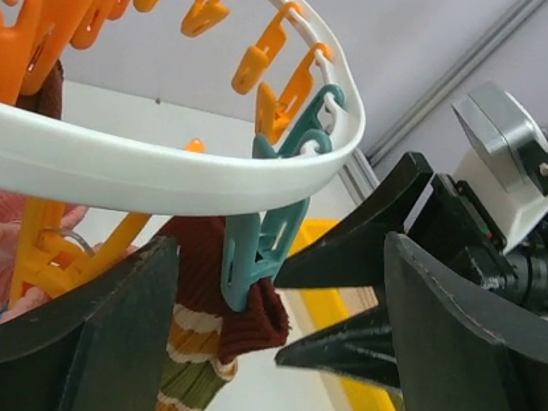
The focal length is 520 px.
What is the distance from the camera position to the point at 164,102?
815 mm

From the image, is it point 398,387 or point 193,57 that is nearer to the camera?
point 398,387

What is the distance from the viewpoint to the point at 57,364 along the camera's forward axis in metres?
0.074

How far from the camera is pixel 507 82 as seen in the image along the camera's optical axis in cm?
94.0

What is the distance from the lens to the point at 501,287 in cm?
23.5

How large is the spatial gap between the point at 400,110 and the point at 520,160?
34.99 inches

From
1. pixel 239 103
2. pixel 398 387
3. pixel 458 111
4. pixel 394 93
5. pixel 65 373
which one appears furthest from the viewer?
pixel 394 93

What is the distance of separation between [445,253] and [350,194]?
706 millimetres

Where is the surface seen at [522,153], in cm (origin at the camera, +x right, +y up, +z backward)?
(10.5, 2.2, -21.7)

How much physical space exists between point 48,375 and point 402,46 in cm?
93.0

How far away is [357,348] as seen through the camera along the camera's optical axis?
0.872 ft

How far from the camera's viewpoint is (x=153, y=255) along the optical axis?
127mm

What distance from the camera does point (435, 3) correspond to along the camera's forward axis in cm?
84.8

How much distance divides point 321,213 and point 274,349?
0.989 feet

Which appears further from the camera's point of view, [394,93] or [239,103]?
[394,93]

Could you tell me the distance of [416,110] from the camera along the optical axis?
42.24 inches

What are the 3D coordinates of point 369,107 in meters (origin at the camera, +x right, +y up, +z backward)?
(0.191, 0.197, -1.030)
